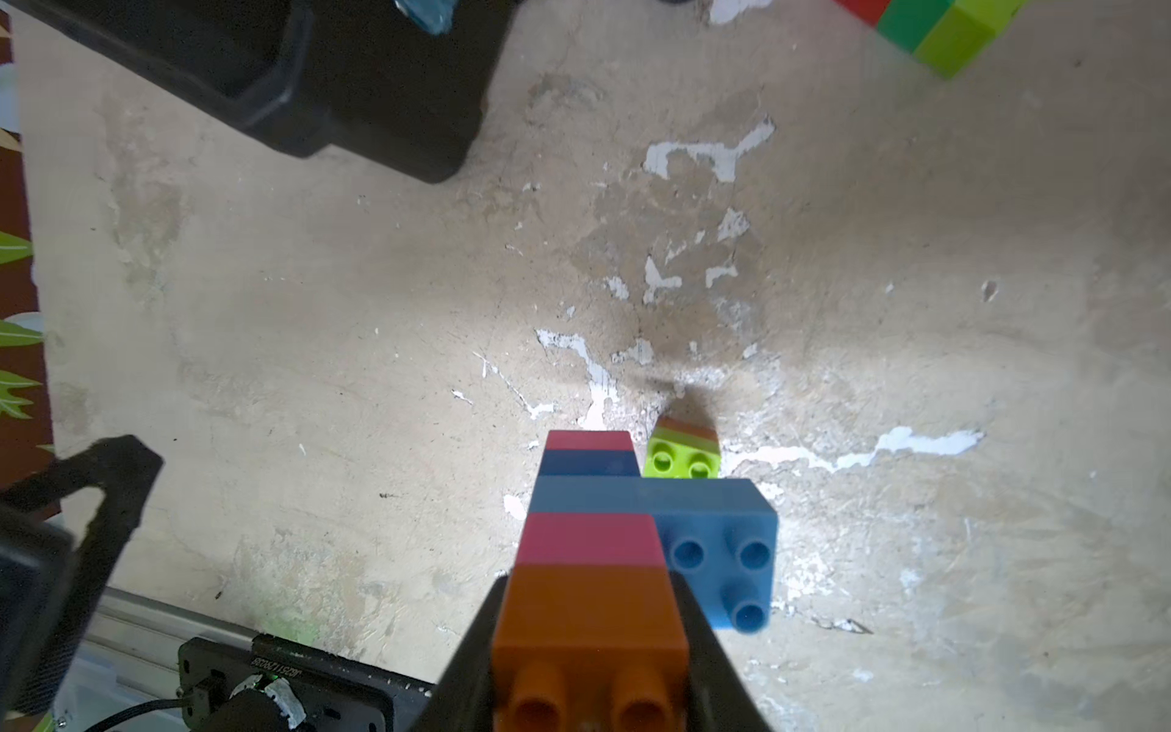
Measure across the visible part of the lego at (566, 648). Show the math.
Actual span ≈ 3.2 cm
Opposite edges: (492, 648), (688, 648)
Span in pixels = 688 - 492 = 196 px
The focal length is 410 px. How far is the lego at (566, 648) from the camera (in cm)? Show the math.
Distance = focal length * actual span / span in pixels = 410 * 3.2 / 196 = 6.7 cm
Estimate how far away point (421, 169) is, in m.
0.212
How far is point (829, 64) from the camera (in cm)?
18.7
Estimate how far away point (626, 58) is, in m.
0.209
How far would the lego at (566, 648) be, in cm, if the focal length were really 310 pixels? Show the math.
Distance = focal length * actual span / span in pixels = 310 * 3.2 / 196 = 5.1 cm
